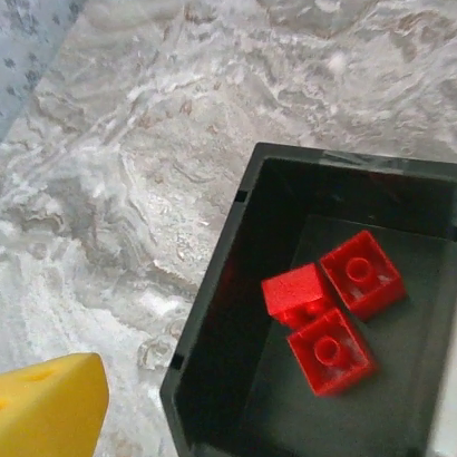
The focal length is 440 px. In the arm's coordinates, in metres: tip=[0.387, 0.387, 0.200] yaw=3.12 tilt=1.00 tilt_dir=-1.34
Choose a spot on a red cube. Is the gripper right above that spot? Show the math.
Red cube: pixel (297, 295)
Going straight down, the gripper lands at: (403, 416)
Error right in the picture ≈ -0.039 m
Error up in the picture ≈ 0.057 m
Picture right, in the arm's axes = (cos(yaw), sin(yaw)) = (cos(3.12), sin(3.12)) = (-1.000, 0.022)
Picture up, in the arm's axes = (-sin(yaw), cos(yaw)) = (-0.022, -1.000)
Move = error right × picture right + error up × picture up = -0.039 × (-1.000, 0.022) + 0.057 × (-0.022, -1.000) = (0.038, -0.058) m
New position = tip + move = (0.387, 0.387) + (0.038, -0.058) = (0.425, 0.329) m
Length of the move = √(0.038² + (-0.058)²) = 0.069 m
Lined up (within 0.02 m)? 0.069 ≥ 0.02, so no
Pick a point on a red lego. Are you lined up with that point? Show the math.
Red lego: pixel (366, 279)
Going straight down, the gripper lands at: (403, 416)
Error right in the picture ≈ -0.003 m
Error up in the picture ≈ 0.063 m
Picture right, in the arm's axes = (cos(yaw), sin(yaw)) = (cos(3.12), sin(3.12)) = (-1.000, 0.022)
Picture up, in the arm's axes = (-sin(yaw), cos(yaw)) = (-0.022, -1.000)
Move = error right × picture right + error up × picture up = -0.003 × (-1.000, 0.022) + 0.063 × (-0.022, -1.000) = (0.002, -0.063) m
New position = tip + move = (0.387, 0.387) + (0.002, -0.063) = (0.389, 0.324) m
Length of the move = √(0.002² + (-0.063)²) = 0.063 m
Lined up (within 0.02 m)? 0.063 ≥ 0.02, so no
